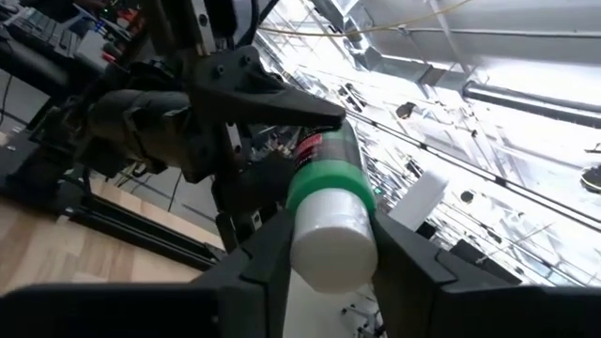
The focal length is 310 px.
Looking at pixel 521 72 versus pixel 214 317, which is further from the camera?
pixel 521 72

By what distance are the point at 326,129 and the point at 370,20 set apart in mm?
4582

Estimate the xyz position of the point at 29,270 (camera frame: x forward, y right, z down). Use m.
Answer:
(0.369, -0.330, 0.123)

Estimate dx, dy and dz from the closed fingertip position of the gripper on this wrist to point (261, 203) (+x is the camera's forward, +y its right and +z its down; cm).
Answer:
(8.8, -3.6, 0.3)

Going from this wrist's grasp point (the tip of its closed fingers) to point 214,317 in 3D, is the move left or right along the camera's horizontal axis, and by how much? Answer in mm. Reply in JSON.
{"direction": "left", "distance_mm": 21}

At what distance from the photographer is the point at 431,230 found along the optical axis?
221.45 inches

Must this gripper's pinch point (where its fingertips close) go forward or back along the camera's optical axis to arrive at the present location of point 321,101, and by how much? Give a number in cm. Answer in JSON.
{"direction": "forward", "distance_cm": 5.5}

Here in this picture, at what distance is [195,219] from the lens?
2.982 m

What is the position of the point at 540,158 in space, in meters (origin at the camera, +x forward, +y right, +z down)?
(3.690, 2.926, -0.146)

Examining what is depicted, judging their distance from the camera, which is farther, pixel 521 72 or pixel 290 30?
pixel 290 30

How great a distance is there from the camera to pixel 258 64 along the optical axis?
7.56 inches

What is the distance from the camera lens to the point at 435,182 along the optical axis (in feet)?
16.287

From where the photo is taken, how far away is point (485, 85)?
3348 millimetres

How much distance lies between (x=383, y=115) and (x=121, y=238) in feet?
17.317

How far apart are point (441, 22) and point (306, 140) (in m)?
3.771

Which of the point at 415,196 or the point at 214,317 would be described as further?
the point at 415,196

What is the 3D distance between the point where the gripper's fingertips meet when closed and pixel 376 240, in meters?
0.023

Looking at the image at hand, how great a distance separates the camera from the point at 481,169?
4.396m

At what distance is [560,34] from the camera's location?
2.569 meters

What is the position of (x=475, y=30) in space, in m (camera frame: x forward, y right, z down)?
(3.149, 1.821, -1.452)

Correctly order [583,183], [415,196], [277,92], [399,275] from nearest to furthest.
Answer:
1. [399,275]
2. [277,92]
3. [583,183]
4. [415,196]

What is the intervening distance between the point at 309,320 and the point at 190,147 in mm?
3051

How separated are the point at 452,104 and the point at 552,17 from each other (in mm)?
1606

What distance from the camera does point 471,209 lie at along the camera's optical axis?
15.892 ft

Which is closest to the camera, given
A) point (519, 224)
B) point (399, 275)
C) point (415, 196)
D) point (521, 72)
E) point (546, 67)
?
point (399, 275)

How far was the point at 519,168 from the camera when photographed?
409.5 centimetres

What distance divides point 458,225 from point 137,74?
558.6 cm
